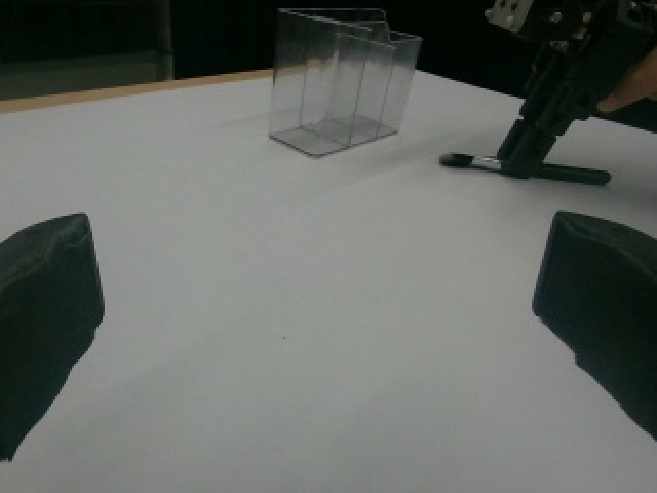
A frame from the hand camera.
Prompt: How much depth separates the spot at (374,467) from the spot at (235,331)? Say it as you would aloud.
Response: Four centimetres.

Prompt: distance camera the brush at (571,175)
Say it as you would aloud.
Response: Forty centimetres.

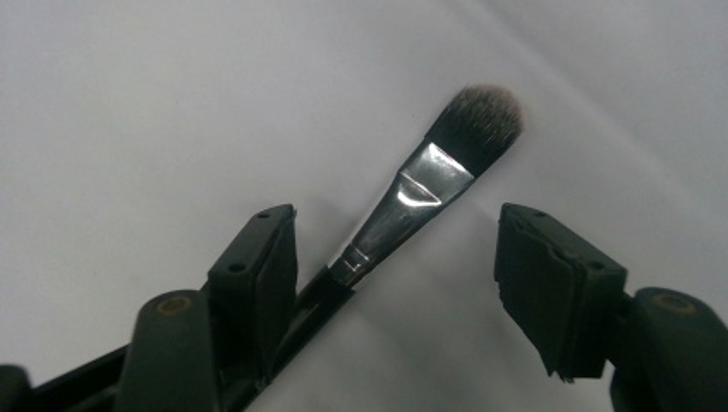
Prompt: distance camera the brush at (411,187)
Say it as you would aloud.
Response: Eleven centimetres.

